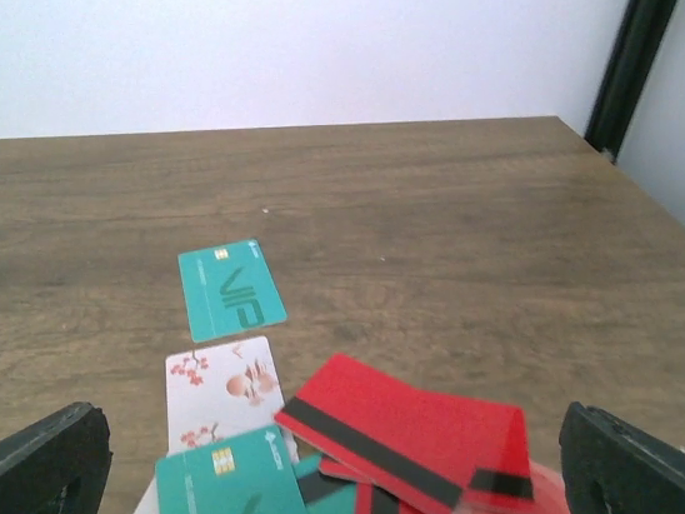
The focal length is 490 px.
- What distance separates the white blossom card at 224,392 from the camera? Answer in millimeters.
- The distance between the lens and the white blossom card at 224,392 is 236 mm.
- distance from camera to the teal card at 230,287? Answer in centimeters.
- Seen from the camera, the teal card at 230,287 lies at a depth of 30.0 cm.
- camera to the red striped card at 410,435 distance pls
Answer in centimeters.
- In this image, the depth of the red striped card at 410,435 is roughly 21.5 cm.
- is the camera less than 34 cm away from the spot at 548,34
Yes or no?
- no
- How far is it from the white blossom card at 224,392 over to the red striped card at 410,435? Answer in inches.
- The Euclidean distance from the white blossom card at 224,392 to the red striped card at 410,435 measures 3.6 in.
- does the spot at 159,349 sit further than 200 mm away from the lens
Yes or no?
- yes
